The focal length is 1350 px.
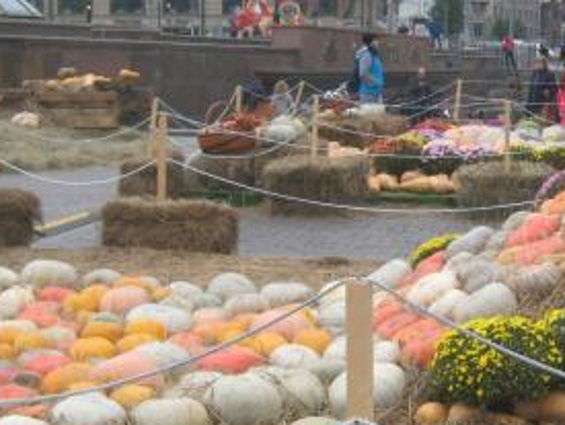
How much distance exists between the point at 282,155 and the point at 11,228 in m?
6.34

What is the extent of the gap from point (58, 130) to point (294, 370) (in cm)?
1899

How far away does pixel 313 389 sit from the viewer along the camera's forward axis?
6408 millimetres

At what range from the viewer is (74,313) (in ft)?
27.7

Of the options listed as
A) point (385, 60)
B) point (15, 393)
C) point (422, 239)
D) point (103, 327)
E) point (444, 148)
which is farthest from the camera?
point (385, 60)

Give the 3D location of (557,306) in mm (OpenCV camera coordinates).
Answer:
(1364, 469, 6623)

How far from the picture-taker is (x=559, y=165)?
52.3 feet

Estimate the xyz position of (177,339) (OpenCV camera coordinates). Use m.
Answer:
(-0.58, 0.70, 7.52)

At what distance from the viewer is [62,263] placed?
384 inches

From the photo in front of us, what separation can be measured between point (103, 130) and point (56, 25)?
12.2 meters

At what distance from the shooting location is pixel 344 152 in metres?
17.0

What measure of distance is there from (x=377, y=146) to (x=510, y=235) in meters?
9.54

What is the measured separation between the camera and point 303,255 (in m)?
12.3

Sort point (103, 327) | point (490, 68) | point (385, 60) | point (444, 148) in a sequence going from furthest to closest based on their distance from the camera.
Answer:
point (490, 68), point (385, 60), point (444, 148), point (103, 327)

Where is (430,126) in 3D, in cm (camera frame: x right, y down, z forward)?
(226, -132, 2058)

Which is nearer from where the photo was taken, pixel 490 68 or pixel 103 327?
pixel 103 327

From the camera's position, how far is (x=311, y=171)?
50.5ft

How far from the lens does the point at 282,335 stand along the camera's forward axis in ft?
24.4

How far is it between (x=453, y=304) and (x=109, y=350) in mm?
1860

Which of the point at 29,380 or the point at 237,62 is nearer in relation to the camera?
the point at 29,380

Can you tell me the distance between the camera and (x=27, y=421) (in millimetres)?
5963

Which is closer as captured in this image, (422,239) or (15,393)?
(15,393)

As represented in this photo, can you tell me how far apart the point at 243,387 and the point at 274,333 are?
124 centimetres
